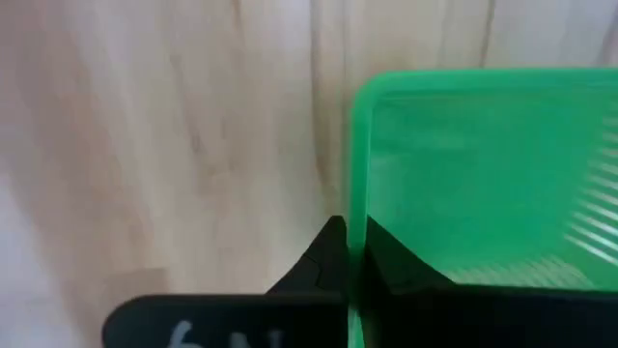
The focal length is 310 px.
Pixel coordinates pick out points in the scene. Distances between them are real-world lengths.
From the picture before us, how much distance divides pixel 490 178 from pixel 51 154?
0.575ft

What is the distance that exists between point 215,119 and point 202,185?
0.092 ft

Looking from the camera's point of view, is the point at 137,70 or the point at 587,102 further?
the point at 587,102

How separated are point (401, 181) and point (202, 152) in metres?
0.083

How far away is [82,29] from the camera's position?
0.323 ft

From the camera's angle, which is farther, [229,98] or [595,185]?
[595,185]

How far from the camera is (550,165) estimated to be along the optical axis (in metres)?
0.142

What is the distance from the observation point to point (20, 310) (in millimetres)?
132

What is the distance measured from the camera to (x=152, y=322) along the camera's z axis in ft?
0.120

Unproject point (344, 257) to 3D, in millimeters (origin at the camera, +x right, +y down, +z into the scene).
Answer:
(8, 20, 76)

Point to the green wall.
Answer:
(356,174)

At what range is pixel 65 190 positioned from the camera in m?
0.117

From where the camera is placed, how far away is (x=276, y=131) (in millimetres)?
126

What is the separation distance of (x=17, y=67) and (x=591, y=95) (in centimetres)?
22.0

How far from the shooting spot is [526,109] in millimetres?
133

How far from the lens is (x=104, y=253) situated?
0.131m

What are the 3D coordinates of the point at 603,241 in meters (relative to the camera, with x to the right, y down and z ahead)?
(0.149, 0.033, 0.159)

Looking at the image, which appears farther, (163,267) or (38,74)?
(163,267)
